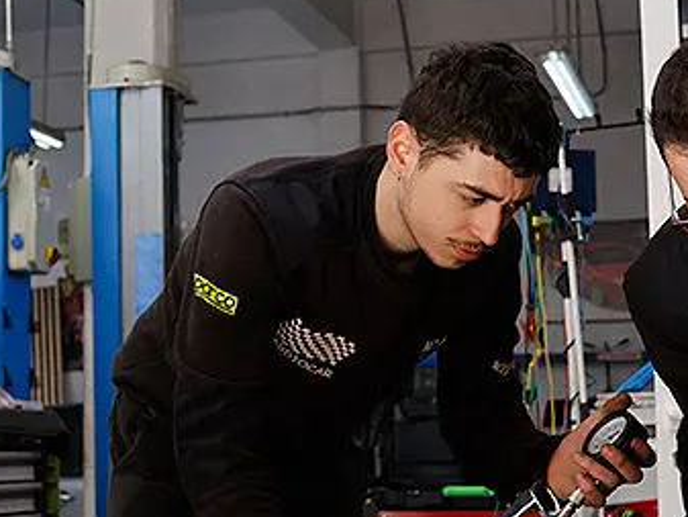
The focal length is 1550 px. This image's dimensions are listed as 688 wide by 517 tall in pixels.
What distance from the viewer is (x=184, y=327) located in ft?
8.27

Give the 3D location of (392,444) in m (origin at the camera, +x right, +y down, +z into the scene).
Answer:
(0.22, 0.83, 6.97)

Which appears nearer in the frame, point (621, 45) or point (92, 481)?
point (92, 481)

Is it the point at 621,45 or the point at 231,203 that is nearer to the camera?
the point at 231,203

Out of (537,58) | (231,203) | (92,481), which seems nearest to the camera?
(231,203)

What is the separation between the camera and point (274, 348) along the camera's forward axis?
253cm

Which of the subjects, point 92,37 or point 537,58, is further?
point 537,58

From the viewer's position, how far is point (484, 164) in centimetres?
237

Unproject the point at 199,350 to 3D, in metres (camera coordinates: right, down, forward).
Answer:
(-0.23, 0.15, 2.46)

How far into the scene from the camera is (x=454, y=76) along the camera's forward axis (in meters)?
2.42

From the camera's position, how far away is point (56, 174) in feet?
38.5

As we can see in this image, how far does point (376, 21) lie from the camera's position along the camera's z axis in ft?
36.9

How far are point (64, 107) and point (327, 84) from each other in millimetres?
2199

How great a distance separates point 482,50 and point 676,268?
1.53 feet

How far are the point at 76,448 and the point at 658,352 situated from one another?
4815mm

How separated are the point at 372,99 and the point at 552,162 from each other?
8765mm

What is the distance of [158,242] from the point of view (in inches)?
257

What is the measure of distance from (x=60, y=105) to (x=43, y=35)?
0.62 m

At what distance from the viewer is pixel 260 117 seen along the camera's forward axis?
11493 millimetres

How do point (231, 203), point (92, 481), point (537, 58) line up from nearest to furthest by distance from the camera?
point (231, 203) → point (92, 481) → point (537, 58)

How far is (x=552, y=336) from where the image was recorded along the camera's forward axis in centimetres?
948

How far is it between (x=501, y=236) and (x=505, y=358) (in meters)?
0.39

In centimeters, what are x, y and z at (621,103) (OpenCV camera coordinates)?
(194, -109, 1110)
